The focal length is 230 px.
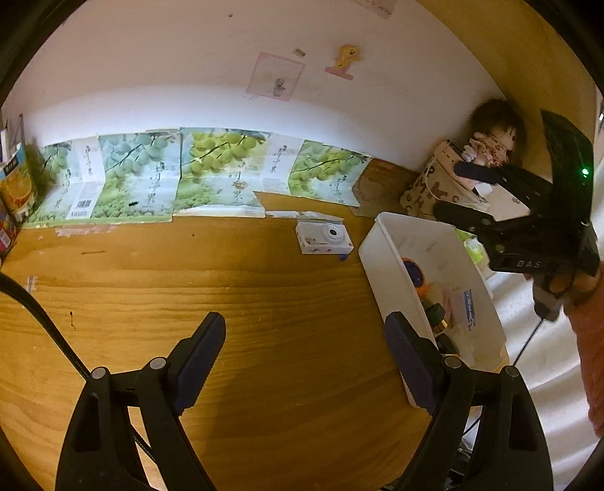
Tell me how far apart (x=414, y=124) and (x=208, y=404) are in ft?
1.868

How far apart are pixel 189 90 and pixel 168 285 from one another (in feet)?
0.897

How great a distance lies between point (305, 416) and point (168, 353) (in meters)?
0.171

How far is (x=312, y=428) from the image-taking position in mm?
212

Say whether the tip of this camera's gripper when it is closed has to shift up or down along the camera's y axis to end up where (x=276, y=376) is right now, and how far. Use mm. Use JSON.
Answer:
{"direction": "down", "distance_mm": 107}

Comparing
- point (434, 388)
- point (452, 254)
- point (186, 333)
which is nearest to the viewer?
point (434, 388)

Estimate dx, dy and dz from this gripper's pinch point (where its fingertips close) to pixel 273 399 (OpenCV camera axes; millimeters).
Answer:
(-32, 129, 91)

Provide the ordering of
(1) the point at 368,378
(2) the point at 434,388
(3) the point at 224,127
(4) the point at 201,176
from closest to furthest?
1. (2) the point at 434,388
2. (1) the point at 368,378
3. (3) the point at 224,127
4. (4) the point at 201,176

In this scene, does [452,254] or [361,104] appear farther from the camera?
[452,254]

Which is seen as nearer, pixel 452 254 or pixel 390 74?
pixel 390 74

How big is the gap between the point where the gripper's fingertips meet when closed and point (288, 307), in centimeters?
17.1

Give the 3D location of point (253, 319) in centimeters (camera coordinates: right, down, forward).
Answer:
(-6.0, 8.1, 27.1)

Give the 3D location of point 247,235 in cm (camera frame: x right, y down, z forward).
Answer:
(-8.2, -2.6, 34.1)

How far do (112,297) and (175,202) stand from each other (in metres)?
0.180

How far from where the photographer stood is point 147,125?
258 mm

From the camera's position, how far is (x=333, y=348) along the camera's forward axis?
0.283m

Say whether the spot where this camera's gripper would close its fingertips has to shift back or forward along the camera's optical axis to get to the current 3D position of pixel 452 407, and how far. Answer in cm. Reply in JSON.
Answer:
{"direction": "back", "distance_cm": 8.1}

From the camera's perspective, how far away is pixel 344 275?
0.362 m

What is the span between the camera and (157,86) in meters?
0.216

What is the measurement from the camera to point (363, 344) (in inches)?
11.83

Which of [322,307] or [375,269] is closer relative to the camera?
[322,307]

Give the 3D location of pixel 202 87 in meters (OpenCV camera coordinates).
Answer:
(-0.142, -0.236, 0.246)

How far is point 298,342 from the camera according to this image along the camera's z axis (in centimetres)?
27.3

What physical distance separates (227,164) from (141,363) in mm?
339

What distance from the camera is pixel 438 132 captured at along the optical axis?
406 mm

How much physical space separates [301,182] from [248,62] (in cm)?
26.3

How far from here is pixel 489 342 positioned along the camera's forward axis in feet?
1.069
